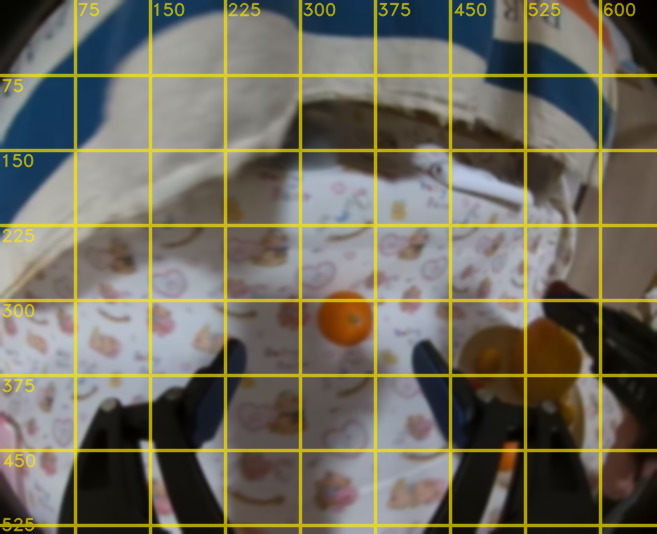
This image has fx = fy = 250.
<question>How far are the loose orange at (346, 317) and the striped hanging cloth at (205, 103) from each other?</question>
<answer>18.9 cm</answer>
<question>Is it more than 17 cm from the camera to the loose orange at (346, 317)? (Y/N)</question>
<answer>Y</answer>
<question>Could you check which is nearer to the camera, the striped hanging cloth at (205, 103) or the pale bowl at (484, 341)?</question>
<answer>the striped hanging cloth</answer>
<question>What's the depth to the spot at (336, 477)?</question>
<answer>13.5 cm</answer>
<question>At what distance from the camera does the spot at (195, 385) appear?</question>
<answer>7.4 cm</answer>
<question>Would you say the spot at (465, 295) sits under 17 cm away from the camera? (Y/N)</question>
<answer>N</answer>
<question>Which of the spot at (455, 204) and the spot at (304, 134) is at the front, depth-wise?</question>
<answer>the spot at (304, 134)</answer>
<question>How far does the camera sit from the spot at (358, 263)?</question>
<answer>22.7 cm</answer>
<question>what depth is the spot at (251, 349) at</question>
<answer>21.6 cm</answer>
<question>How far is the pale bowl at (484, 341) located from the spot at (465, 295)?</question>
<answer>9.2 cm</answer>
